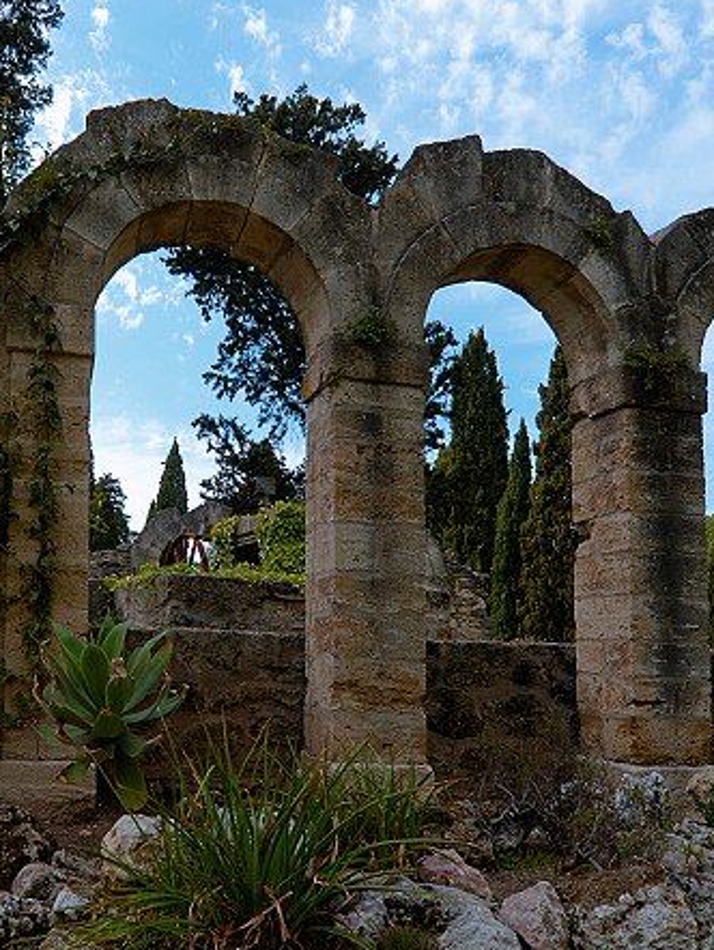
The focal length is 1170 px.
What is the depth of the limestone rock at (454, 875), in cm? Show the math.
Edge pixels: (417, 868), (491, 890)
Real span ≈ 30.9 cm
Span in pixels = sqrt((491 - 417)^2 + (890 - 868)^2) = 77 px
Distance from the camera = focal length * real span / span in pixels = 1170 * 30.9 / 77 = 469.5 cm
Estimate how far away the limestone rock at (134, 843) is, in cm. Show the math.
Edge pixels: (127, 813), (127, 878)
Real span ≈ 26.0 cm
Span in pixels = 878 - 813 = 65 px
Distance from the camera = focal length * real span / span in pixels = 1170 * 26.0 / 65 = 468.0 cm
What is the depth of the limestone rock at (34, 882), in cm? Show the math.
Edge pixels: (11, 882), (63, 882)
Real span ≈ 21.0 cm
Span in pixels = 63 - 11 = 52 px
Distance from the camera = focal length * real span / span in pixels = 1170 * 21.0 / 52 = 472.5 cm
